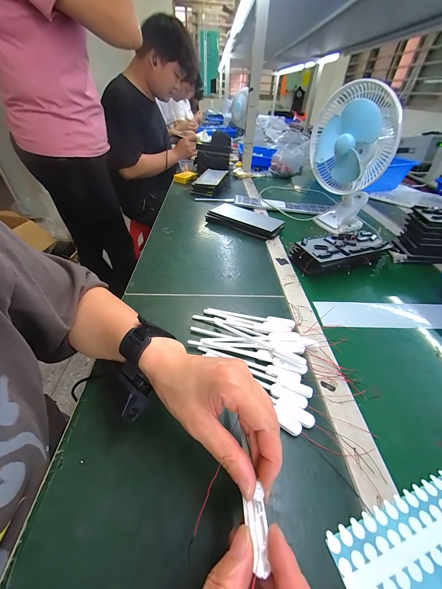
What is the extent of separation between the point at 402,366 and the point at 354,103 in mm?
525

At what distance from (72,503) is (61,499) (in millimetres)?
11

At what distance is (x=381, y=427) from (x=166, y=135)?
1.476 metres

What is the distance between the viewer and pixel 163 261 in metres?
0.505

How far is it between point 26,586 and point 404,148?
1.778 meters

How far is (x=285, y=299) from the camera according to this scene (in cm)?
43.1

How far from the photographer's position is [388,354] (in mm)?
349

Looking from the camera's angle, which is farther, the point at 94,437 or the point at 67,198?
the point at 67,198

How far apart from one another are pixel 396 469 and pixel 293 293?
0.277 m

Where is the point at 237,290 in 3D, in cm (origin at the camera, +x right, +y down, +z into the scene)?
(3.2, -0.8, 44.6)

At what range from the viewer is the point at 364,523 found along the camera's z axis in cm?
20.8

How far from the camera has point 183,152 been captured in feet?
3.696

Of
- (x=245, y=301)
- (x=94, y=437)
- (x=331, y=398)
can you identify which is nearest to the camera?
(x=94, y=437)

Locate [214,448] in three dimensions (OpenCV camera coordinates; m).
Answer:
(-0.005, 0.116, 0.173)

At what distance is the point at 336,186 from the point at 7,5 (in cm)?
88.6

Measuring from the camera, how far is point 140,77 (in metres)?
1.001

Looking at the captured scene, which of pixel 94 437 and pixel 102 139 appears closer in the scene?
pixel 94 437

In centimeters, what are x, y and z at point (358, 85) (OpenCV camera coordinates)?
(28.2, -43.1, 47.5)

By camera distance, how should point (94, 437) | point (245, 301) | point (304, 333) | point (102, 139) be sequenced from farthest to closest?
point (102, 139), point (245, 301), point (304, 333), point (94, 437)

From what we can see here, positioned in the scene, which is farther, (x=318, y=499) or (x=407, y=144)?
(x=407, y=144)

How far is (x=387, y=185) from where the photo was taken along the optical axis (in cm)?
87.1

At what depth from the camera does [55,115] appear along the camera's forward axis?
681 millimetres

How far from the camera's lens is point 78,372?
3.463 feet
